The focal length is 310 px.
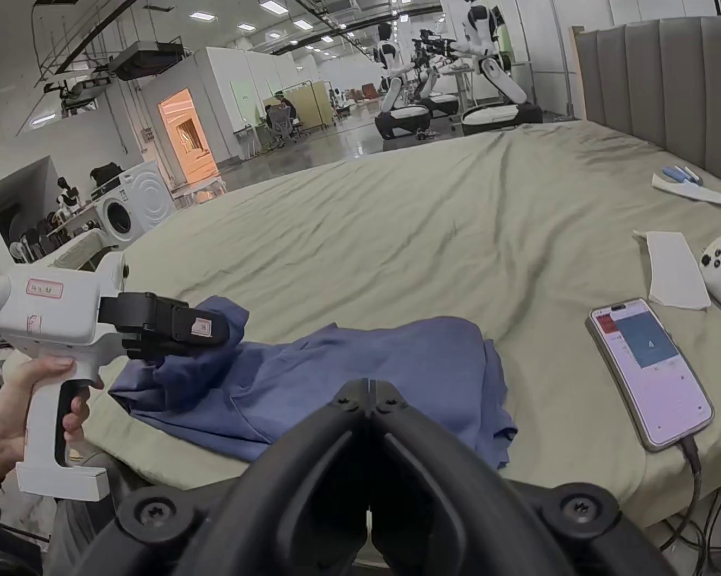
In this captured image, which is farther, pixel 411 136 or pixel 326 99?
pixel 326 99

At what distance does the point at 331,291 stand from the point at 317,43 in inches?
331.32

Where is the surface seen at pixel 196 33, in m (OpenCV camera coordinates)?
(-4.359, -6.422, 5.367)

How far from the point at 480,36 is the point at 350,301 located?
2.556 m

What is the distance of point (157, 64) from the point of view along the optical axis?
15.946ft

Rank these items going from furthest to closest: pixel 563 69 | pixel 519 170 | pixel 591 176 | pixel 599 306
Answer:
1. pixel 563 69
2. pixel 519 170
3. pixel 591 176
4. pixel 599 306

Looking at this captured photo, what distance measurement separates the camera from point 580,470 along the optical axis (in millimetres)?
153

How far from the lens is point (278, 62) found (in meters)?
6.362

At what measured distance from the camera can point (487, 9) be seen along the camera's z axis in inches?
61.51

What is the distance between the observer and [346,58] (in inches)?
246.22

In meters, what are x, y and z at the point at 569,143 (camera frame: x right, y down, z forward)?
(0.591, -0.391, 0.670)

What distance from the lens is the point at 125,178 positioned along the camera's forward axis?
2.205 metres

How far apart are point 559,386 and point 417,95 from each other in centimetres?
548.6

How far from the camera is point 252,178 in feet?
15.748

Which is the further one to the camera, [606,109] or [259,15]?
[259,15]

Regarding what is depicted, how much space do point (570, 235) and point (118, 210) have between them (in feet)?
11.166

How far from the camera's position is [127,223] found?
246.0 centimetres

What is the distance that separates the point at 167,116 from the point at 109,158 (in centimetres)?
192.4

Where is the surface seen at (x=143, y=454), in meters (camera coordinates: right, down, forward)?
(-0.230, 0.186, 0.250)

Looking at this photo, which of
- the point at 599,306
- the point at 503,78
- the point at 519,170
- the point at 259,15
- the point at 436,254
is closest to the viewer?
the point at 599,306

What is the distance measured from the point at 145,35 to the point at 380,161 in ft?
27.727

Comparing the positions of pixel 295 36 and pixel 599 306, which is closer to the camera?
pixel 599 306

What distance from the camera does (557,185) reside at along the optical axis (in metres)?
0.486
